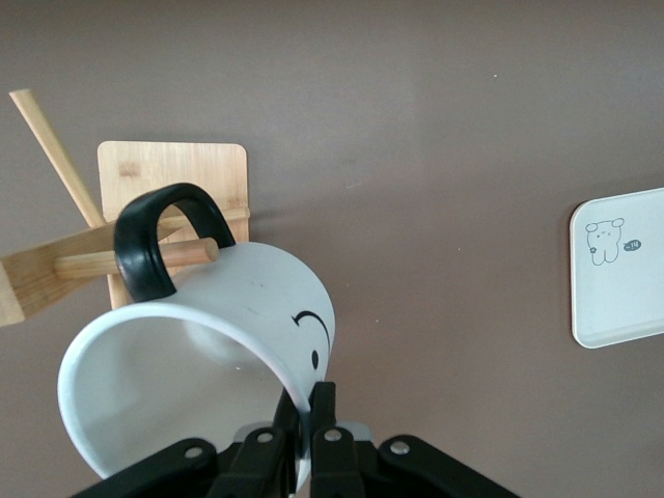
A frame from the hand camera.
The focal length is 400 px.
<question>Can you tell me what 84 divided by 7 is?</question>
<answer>84 divided by 7 is 12.</answer>
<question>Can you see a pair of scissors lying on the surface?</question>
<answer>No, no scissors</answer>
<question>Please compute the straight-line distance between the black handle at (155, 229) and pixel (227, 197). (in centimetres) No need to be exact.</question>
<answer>34</answer>
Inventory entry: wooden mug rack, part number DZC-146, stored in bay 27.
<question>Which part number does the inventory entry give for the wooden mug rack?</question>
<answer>The part number given is DZC-146.</answer>
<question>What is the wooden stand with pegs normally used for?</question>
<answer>Hanging mugs or cups</answer>
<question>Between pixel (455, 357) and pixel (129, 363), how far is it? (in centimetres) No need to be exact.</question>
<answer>48</answer>
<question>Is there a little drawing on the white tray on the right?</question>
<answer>Yes, the tray has a small line drawing on it.</answer>
